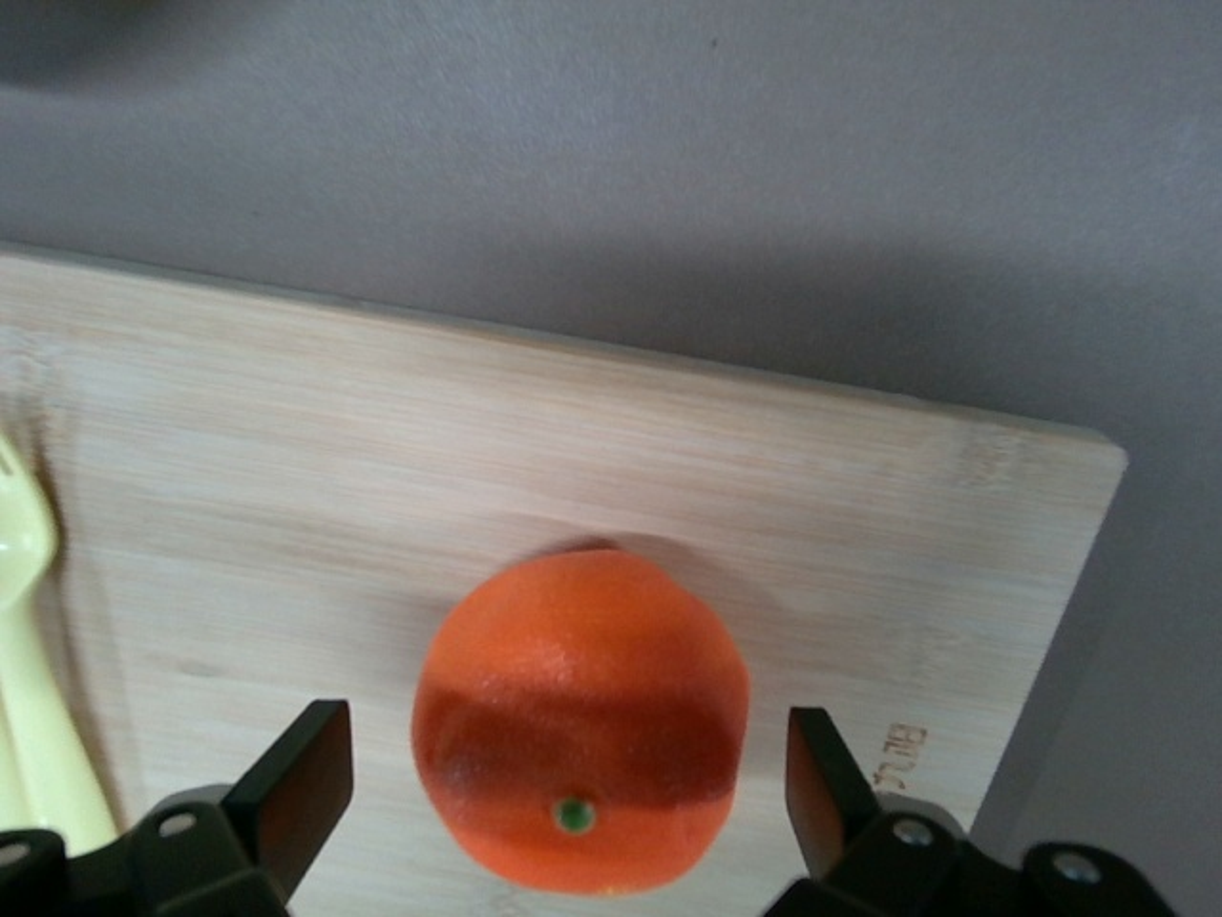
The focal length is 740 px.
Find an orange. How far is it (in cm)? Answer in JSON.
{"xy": [577, 719], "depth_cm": 14.3}
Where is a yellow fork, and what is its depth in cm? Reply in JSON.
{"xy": [21, 633], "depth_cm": 20.1}
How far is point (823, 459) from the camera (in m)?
0.176
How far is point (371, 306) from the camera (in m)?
0.180
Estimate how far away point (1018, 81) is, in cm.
15.8
